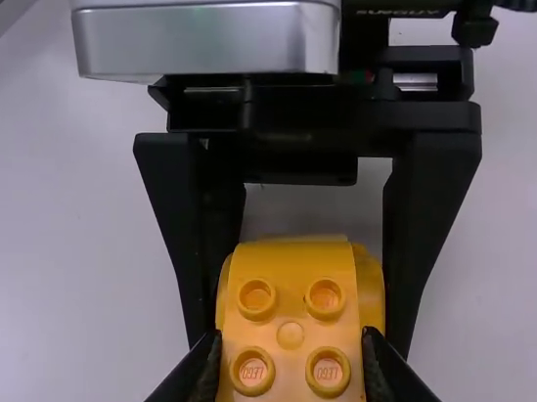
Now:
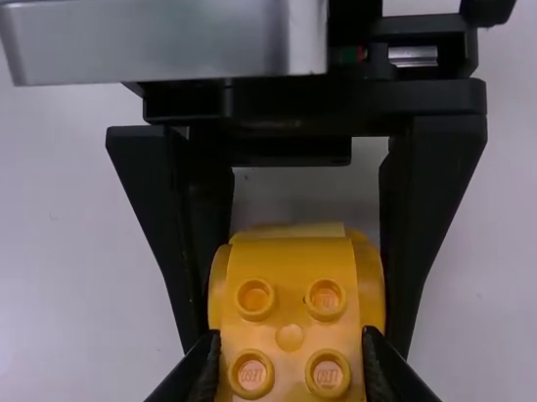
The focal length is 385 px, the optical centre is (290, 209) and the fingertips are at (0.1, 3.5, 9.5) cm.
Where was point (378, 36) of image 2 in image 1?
[384, 62]
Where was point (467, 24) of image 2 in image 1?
[462, 53]
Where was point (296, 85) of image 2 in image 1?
[309, 100]
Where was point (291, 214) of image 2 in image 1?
[298, 229]
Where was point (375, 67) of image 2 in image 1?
[381, 88]
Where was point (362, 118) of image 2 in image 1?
[367, 134]
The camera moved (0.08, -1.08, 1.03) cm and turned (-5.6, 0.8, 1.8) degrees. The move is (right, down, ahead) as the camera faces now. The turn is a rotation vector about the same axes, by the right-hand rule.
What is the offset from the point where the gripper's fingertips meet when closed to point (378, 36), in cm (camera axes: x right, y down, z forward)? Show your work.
In image 1: (384, 62)
Lens distortion: small
Corrected for the turn = (384, 62) rotated by (5.6, -0.8, -1.8) degrees = (377, 15)
Shift in y = 15 - 36 = -21 px
Pixels from centre = 15 - 209 = -194 px
Depth = (focal length * move down - pixels from centre * move ahead) / shift = (385 * (-1.08) - (-194) * 1.03) / (-21) = (-415.8 - (-199.82)) / (-21) = -215.98 / (-21) = 10.3 cm
Right of the camera = (x - centre x) * depth / focal length = (378 - 290) * 10.3 / 385 = 2.4 cm
Down from the camera = (y - centre y) * depth / focal length = (36 - 209) * 10.3 / 385 = -4.6 cm
From the fingertips = (right, down, depth) - fingertips = (2.4, -4.6, 10.3) - (0.1, 3.5, 9.5) = (2.3, -8.1, 0.8) cm
If I closed now, would that point be between the fingertips? no
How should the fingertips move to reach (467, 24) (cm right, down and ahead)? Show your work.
In image 1: (462, 53)
Lens distortion: small
Corrected for the turn = (462, 53) rotated by (5.6, -0.8, -1.8) degrees = (458, 3)
Shift in y = 3 - 24 = -21 px
Pixels from centre = 3 - 209 = -206 px
Depth = (focal length * move down - pixels from centre * move ahead) / shift = (385 * (-1.08) - (-206) * 1.03) / (-21) = (-415.8 - (-212.18)) / (-21) = -203.62 / (-21) = 9.7 cm
Right of the camera = (x - centre x) * depth / focal length = (467 - 290) * 9.7 / 385 = 4.5 cm
Down from the camera = (y - centre y) * depth / focal length = (24 - 209) * 9.7 / 385 = -4.7 cm
From the fingertips = (right, down, depth) - fingertips = (4.5, -4.7, 9.7) - (0.1, 3.5, 9.5) = (4.4, -8.2, 0.2) cm
If I closed now, would that point be between the fingertips? no
